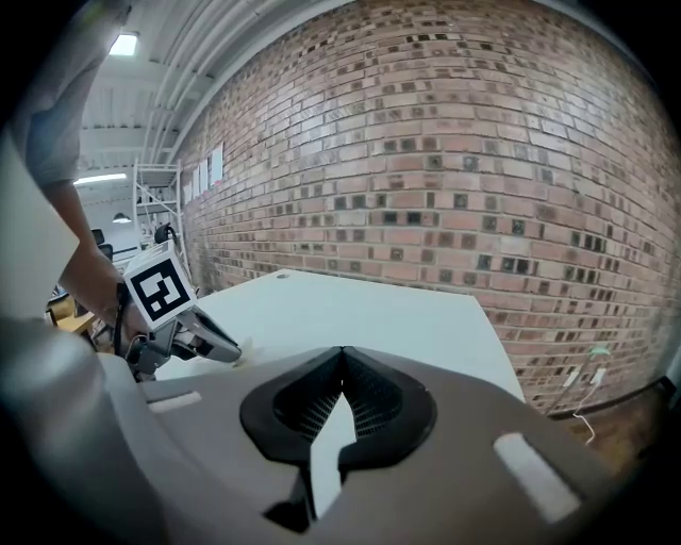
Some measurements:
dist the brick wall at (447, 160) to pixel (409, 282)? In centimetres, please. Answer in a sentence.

Taking depth into account, the brick wall at (447, 160) and pixel (409, 282) are 41.6 cm apart.

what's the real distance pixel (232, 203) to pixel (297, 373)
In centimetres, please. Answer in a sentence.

distance from pixel (232, 203) to pixel (297, 373) is roughly 118.2 cm

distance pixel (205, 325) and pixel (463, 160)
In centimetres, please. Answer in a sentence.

The direct distance between pixel (205, 325) and pixel (463, 160) works out to 73.0 cm.

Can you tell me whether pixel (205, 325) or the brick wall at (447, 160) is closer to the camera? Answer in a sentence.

Between pixel (205, 325) and the brick wall at (447, 160), the one closer to the camera is pixel (205, 325).

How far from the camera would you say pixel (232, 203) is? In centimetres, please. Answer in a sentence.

Seen from the camera, pixel (232, 203) lies at a depth of 89.0 cm.

